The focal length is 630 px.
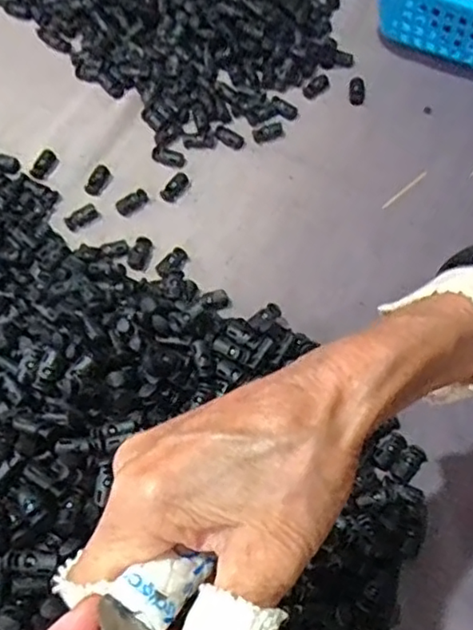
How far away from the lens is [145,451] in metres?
0.20

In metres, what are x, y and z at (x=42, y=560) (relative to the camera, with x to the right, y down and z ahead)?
(-0.106, 0.136, 0.342)

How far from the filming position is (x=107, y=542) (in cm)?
18.9

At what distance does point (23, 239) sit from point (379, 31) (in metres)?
0.41

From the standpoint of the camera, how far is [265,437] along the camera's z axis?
0.19 metres

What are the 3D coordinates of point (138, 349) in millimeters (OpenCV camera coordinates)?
(-66, 25, 437)

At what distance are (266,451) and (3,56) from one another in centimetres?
61.2

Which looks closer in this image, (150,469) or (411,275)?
(150,469)

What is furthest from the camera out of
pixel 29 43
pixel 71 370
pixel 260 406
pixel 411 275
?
pixel 29 43

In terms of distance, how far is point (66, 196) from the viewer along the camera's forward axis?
0.56 m

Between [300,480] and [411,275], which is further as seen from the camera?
[411,275]

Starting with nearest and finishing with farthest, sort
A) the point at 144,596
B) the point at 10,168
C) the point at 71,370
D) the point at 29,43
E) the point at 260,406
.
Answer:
1. the point at 144,596
2. the point at 260,406
3. the point at 71,370
4. the point at 10,168
5. the point at 29,43

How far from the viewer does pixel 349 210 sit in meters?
0.55

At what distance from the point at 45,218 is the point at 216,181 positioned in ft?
0.48

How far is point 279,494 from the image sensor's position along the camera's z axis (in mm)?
183

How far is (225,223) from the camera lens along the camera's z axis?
21.19 inches

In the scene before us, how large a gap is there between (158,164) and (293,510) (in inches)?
17.69

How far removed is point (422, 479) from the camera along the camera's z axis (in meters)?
0.41

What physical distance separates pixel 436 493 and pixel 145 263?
289 mm

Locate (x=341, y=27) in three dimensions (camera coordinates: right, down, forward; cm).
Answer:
(11.0, -28.7, 67.3)

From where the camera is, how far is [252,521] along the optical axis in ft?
0.59

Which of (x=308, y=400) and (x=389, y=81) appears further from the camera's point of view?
(x=389, y=81)

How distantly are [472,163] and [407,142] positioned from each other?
6.2 cm
